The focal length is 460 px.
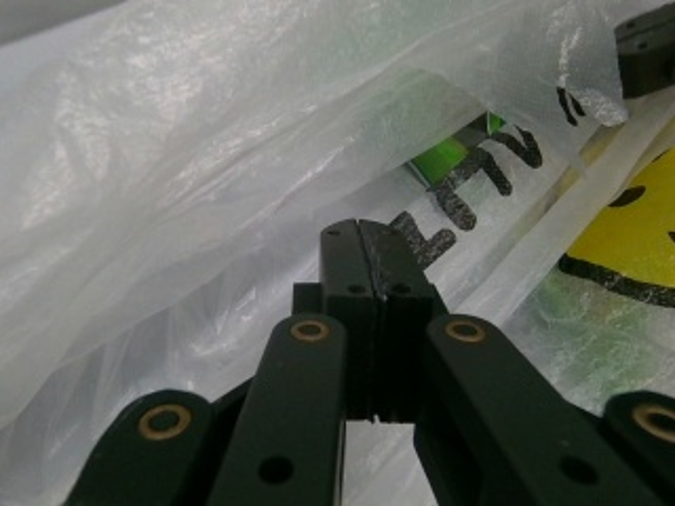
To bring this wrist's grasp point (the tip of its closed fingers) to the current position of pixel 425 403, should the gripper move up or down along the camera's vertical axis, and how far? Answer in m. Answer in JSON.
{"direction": "down", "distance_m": 0.023}

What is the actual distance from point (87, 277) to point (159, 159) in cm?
3.1

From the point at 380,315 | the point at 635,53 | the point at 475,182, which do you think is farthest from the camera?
the point at 635,53

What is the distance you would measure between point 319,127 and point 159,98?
4.3cm

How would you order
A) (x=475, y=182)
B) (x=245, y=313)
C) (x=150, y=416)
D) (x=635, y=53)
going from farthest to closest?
(x=635, y=53) → (x=475, y=182) → (x=245, y=313) → (x=150, y=416)

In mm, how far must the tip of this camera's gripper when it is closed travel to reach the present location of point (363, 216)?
22

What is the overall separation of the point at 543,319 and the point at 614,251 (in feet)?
0.125

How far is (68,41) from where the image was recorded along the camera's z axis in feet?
0.389

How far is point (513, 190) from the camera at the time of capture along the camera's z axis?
0.147 m

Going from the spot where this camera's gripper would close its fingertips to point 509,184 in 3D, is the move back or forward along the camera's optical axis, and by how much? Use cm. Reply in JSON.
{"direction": "forward", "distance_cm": 3.5}

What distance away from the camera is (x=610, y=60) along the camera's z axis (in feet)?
0.568

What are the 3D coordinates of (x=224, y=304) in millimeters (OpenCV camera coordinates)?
(-26, 12, 105)

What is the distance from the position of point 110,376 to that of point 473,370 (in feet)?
0.239

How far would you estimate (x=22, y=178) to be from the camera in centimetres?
10.4

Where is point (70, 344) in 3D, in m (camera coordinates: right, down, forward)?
(-0.055, 0.019, 0.090)

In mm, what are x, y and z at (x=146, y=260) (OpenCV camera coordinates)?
(-42, 2, 99)

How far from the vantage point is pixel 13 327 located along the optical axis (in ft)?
0.283

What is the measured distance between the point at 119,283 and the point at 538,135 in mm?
139

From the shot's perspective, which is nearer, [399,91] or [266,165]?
[266,165]

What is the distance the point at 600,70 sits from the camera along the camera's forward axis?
0.564 ft

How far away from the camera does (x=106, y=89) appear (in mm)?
119

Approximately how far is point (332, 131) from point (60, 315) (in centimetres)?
8.3

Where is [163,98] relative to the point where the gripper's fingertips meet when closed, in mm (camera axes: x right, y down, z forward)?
(-49, -42, 4)

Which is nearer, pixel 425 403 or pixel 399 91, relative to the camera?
pixel 425 403

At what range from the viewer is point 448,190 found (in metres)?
0.136

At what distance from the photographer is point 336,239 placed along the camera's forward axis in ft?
0.327

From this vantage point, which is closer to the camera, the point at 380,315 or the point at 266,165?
the point at 380,315
